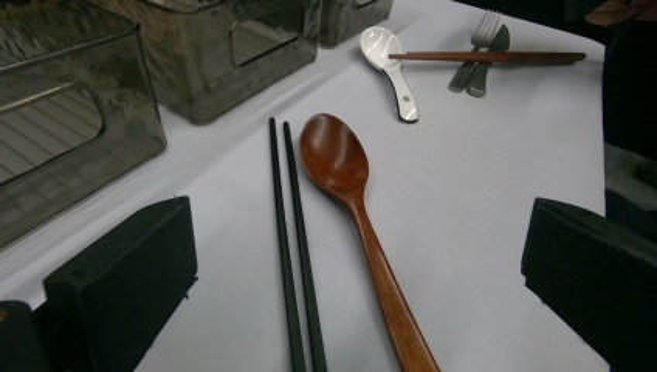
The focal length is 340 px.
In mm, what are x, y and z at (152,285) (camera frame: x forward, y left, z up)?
(69, 36, -21)

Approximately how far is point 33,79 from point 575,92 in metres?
0.436

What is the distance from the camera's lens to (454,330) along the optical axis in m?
0.154

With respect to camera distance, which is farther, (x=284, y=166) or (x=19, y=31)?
(x=19, y=31)

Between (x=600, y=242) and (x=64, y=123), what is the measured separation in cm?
27.2

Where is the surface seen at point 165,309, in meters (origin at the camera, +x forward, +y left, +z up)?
(0.074, 0.036, -0.027)

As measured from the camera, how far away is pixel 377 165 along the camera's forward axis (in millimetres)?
228

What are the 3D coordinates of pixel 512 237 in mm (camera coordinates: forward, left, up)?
(198, -109, -31)

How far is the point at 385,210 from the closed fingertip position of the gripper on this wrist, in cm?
9.2

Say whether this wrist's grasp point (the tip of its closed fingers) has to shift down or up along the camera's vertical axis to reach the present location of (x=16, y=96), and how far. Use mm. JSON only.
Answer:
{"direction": "up", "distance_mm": 41}

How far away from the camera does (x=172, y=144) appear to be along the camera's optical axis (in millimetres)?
218

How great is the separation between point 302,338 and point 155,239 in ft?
0.316

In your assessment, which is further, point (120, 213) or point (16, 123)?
point (16, 123)

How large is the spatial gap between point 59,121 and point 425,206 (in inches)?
9.41

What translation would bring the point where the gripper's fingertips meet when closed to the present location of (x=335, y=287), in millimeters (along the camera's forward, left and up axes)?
(49, 7, -43)

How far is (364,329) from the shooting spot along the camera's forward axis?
150mm

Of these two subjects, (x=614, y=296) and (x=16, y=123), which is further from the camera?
(x=16, y=123)

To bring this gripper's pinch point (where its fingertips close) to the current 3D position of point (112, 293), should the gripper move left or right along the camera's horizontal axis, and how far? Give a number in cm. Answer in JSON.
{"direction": "left", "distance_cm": 4.9}

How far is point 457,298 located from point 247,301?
4.02 inches

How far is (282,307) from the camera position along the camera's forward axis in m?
0.152

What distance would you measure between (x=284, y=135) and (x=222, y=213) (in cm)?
7.8

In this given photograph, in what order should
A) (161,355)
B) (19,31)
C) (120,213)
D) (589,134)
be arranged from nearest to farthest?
(161,355) → (120,213) → (19,31) → (589,134)

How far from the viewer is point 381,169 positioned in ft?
0.740

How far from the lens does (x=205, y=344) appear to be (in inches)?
5.39

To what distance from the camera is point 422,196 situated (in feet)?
0.699

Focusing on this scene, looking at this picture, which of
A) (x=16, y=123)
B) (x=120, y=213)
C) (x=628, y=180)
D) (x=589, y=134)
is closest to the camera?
(x=120, y=213)

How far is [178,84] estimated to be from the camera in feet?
0.710
